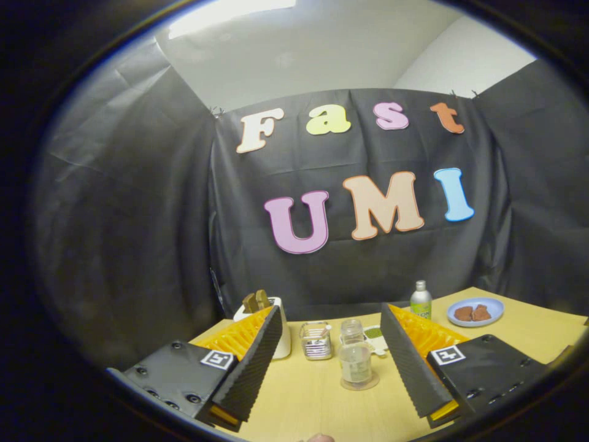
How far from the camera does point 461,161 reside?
0.746 metres

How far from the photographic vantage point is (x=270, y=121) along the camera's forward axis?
1.014 m

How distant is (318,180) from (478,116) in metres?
1.218

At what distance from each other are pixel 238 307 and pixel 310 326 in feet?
1.572

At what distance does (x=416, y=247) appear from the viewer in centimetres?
74.1

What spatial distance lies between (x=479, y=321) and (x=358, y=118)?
3.746 ft

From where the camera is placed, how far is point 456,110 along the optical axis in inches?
30.59

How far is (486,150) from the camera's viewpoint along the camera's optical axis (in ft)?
2.220

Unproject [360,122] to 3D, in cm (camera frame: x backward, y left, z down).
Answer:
(-90.1, -31.8, -60.4)

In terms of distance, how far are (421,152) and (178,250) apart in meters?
1.197

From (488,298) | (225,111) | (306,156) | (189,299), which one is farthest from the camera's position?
(225,111)

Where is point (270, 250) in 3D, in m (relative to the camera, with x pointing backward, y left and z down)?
(-0.889, 0.111, 0.150)

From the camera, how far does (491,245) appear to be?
24.48 inches

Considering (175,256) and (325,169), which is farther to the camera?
(325,169)

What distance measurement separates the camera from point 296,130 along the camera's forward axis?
96.6cm

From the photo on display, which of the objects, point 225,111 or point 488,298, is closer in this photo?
point 488,298

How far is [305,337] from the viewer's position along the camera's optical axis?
1.439 ft

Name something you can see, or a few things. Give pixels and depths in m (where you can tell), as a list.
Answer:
- short glass cup (316, 340)
- green-labelled bottle (421, 300): 0.397 m
- table (304, 398)
- small clear bottle (355, 356)
- white toaster (285, 338)
- round clear coaster (359, 385)
